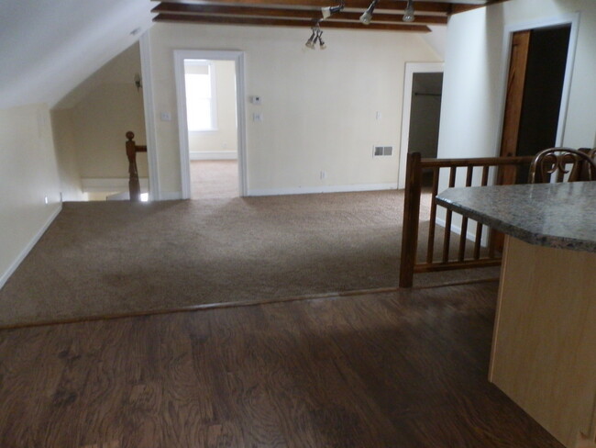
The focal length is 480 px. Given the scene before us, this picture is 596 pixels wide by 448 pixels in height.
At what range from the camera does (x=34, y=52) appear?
2.97 meters

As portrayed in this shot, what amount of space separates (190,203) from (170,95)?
1.38 m

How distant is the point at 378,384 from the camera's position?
7.43 ft

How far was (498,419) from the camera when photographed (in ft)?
6.62

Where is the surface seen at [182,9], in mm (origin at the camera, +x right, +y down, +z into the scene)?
(-1188, -2193, 4918)

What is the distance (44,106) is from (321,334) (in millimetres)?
4325

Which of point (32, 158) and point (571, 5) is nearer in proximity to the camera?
point (571, 5)

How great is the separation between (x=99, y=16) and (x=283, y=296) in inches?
89.8

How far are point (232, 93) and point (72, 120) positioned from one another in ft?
12.9

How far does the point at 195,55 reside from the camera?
19.9ft

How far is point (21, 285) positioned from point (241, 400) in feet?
7.47

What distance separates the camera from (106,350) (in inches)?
101

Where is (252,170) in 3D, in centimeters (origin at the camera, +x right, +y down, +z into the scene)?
(-63, -74, 662)

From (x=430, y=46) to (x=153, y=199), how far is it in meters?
4.40

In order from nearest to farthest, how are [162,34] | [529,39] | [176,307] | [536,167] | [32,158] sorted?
[536,167], [176,307], [529,39], [32,158], [162,34]

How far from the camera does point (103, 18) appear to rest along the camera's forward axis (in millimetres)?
3393

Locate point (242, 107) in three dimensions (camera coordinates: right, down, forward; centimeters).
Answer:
(-73, -153, 634)

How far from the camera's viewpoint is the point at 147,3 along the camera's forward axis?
418 centimetres

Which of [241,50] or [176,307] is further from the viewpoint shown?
[241,50]

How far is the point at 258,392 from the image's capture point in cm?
221

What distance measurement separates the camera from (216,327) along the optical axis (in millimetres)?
2830

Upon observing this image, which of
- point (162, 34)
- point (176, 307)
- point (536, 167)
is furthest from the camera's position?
point (162, 34)

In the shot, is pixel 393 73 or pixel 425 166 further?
pixel 393 73
